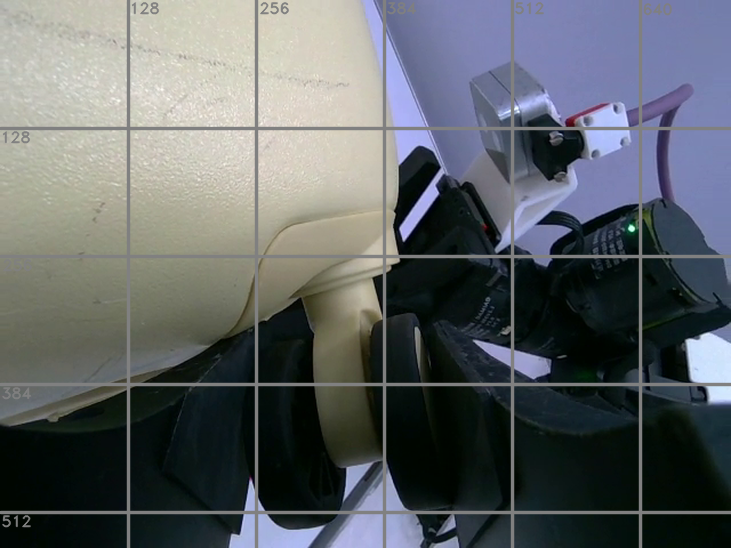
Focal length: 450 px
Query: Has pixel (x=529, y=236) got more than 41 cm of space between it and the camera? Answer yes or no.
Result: Yes.
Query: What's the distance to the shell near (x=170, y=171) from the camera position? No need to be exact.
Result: About 8 cm.
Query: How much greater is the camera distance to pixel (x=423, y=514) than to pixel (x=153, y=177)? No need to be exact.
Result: by 36 cm
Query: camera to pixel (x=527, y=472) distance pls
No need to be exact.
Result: Approximately 6 cm.
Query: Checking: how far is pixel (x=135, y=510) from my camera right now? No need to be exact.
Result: About 7 cm from the camera.
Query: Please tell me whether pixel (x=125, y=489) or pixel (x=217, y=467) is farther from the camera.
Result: I think pixel (x=217, y=467).
